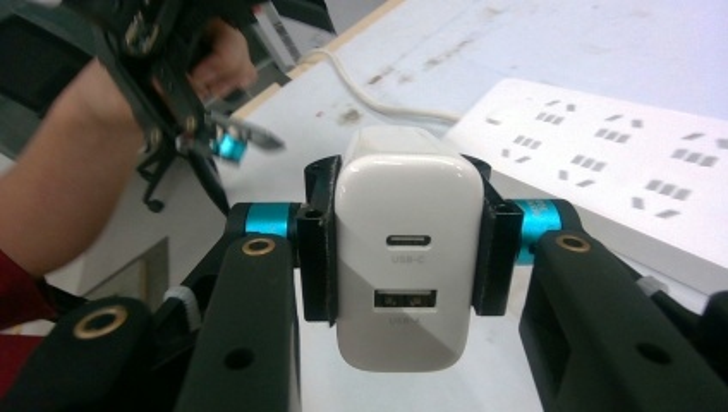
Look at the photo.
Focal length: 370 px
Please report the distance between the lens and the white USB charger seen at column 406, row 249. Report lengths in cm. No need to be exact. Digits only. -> 9
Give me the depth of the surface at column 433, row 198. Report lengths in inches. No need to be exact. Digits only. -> 3
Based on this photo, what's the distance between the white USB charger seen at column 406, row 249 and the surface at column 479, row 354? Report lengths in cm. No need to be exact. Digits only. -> 15
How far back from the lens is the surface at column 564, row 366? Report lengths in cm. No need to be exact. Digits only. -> 7
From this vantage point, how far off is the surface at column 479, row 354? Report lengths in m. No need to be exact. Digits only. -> 0.21
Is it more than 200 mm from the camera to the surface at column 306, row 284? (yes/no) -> No
